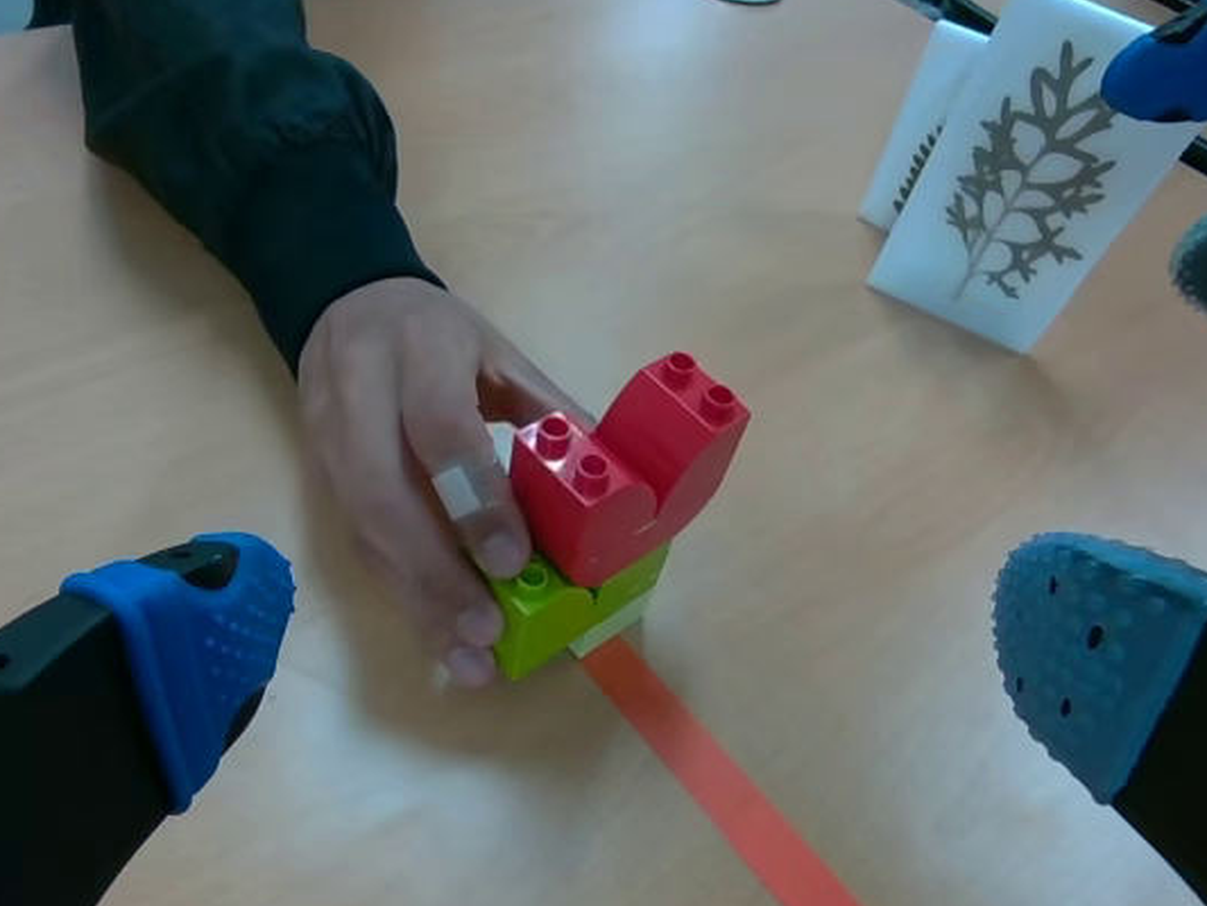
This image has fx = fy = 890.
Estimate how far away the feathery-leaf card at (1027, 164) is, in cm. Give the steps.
True span ~ 8.4 cm
Edges: (954, 127), (1130, 216)
Span in the image = sqrt((1130 - 954)**2 + (216 - 127)**2) = 197 px
Distance = focal length * true span / span in the image = 890 * 8.4 / 197 = 37.9 cm
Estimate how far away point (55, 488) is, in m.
0.313
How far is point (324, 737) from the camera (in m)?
0.275
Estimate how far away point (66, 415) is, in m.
0.331
